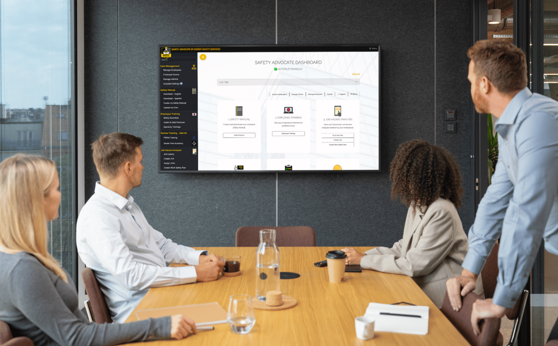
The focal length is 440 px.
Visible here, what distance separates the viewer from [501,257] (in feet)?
4.13

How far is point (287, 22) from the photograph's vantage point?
364 centimetres

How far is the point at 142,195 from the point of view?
3.71 m

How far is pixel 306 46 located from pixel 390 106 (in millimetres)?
867

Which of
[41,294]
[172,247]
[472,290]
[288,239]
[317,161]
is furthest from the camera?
[317,161]

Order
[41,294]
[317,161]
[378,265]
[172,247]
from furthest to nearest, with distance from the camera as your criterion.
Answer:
[317,161], [172,247], [378,265], [41,294]

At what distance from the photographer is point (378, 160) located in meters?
3.58

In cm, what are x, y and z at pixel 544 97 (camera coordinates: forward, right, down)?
(136, 83, -24)

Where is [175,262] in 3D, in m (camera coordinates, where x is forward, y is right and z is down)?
(2.23, -0.53, 0.46)

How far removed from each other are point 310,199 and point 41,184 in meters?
2.62

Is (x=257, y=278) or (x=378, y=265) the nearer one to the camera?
(x=257, y=278)

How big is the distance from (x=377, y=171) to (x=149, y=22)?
7.52 feet

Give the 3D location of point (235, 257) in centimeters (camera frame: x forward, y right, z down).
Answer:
(190, -19, 37)

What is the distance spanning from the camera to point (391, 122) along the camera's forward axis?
3.64 meters

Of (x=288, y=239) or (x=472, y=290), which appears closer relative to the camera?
(x=472, y=290)

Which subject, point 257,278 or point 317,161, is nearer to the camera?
point 257,278

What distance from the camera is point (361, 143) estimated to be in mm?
3584

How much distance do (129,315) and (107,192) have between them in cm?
70

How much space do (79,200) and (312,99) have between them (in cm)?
212

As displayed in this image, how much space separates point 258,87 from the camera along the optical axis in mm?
3594

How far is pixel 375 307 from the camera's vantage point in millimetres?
1406

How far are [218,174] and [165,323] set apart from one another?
2.52 metres

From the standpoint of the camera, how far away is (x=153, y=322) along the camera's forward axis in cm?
121
